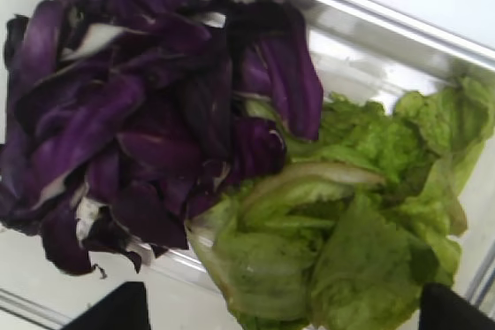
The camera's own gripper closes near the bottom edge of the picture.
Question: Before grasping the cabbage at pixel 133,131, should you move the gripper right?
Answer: Nope

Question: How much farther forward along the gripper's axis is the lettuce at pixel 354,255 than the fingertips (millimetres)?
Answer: 27 mm

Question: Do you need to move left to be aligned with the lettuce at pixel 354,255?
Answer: Nope

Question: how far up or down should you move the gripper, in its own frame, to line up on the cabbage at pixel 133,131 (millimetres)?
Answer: Up 42 mm

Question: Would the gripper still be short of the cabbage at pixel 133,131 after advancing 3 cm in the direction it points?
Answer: Yep

